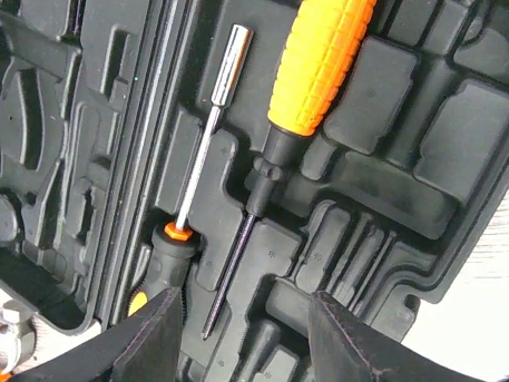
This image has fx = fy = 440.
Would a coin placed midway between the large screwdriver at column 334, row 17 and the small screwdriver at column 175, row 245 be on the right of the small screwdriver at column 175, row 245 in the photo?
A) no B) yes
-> B)
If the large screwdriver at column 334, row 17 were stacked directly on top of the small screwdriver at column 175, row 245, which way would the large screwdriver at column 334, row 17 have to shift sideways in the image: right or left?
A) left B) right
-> A)
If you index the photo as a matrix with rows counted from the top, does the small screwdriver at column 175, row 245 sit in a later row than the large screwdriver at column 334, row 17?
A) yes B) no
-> A)
